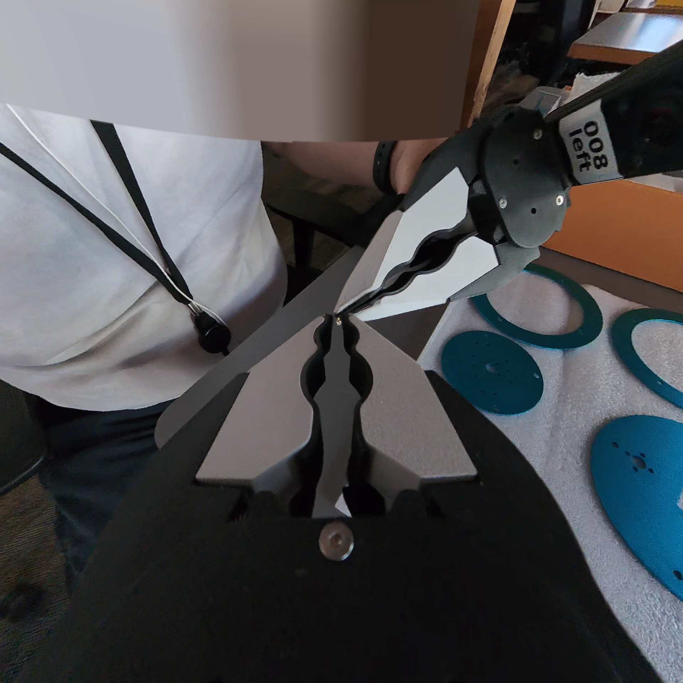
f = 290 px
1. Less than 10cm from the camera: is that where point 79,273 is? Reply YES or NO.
NO
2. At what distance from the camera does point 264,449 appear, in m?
0.07m
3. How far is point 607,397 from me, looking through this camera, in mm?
223mm
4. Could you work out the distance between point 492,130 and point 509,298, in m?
0.17m
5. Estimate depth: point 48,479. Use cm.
31cm
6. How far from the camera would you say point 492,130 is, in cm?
16cm
